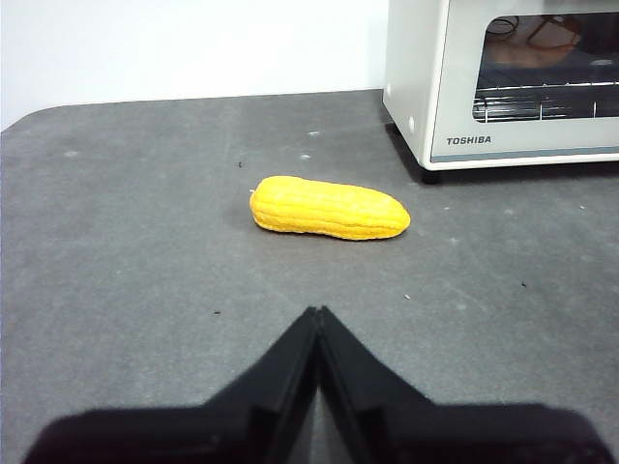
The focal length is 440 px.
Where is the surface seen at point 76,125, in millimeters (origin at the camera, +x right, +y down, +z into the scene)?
(-342, -153, 629)

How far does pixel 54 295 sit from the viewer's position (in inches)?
12.58

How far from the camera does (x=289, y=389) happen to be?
83mm

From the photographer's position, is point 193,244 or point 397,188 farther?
point 397,188

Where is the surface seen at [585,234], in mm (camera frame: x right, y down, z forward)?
(221, 1, 364)

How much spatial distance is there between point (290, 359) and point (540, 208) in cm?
37.2

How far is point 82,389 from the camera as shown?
0.825ft

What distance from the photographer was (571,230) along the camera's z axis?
0.369m

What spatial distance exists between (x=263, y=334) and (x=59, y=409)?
11.8 centimetres

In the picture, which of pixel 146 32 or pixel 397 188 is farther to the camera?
pixel 146 32

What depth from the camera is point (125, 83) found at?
0.701m

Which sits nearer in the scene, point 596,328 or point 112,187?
point 596,328

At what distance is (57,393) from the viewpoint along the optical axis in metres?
0.249

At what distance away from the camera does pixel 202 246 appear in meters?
0.368

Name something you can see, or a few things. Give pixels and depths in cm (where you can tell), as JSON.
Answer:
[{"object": "window", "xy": [542, 53]}, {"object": "yellow corn cob", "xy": [329, 207], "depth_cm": 35.3}]

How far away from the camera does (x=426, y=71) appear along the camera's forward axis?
38.9 cm

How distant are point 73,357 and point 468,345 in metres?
0.242

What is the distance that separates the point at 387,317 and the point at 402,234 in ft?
0.333
